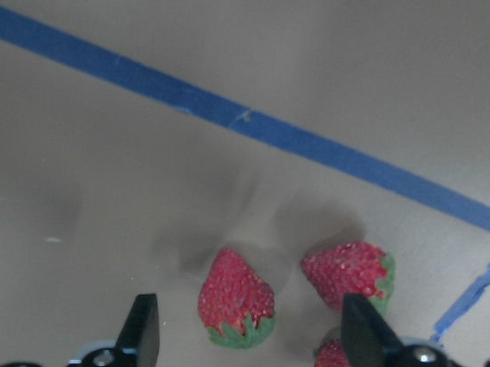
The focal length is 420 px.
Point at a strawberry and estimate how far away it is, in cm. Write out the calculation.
Location: (235, 298)
Edges: (236, 252), (236, 347)
Size in pixels = 347 - 252 = 95 px
Real size ≈ 3.7 cm
Depth = focal length × real size / size in pixels = 420 × 3.7 / 95 = 16.4 cm
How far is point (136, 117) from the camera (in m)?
0.145
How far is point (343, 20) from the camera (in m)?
0.135
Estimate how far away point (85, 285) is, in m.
0.179
